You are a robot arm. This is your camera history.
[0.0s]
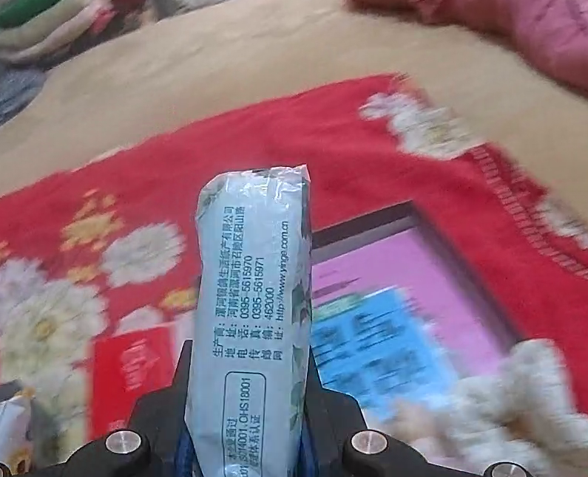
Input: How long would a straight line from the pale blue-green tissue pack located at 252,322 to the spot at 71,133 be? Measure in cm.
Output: 99.5
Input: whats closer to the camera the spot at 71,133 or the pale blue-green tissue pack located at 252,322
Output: pale blue-green tissue pack located at 252,322
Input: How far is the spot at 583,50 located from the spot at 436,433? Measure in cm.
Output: 61.1
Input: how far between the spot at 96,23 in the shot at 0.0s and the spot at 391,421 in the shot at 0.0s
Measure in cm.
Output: 195.5
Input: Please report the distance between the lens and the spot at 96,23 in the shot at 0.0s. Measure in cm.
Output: 166.2
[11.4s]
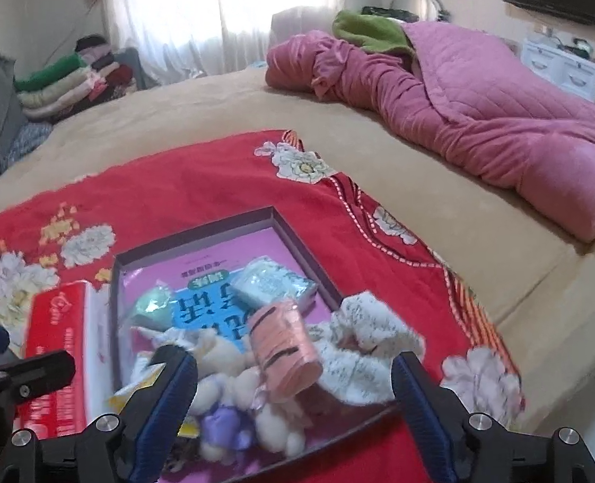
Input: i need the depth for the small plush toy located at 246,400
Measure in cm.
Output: 20.1
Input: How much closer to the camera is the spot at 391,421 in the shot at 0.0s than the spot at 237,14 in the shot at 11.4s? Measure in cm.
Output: 200.3
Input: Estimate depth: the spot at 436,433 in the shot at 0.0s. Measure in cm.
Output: 25.1
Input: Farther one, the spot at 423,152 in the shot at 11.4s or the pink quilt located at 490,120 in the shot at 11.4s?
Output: spot at 423,152 in the shot at 11.4s
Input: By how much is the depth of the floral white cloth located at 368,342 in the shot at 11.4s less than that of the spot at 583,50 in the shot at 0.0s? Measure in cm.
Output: 32.0
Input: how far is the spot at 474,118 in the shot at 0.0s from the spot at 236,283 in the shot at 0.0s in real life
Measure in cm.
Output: 60.0
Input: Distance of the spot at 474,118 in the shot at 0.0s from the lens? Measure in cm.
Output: 59.5
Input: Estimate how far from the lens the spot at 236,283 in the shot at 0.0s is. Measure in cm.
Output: 8.8
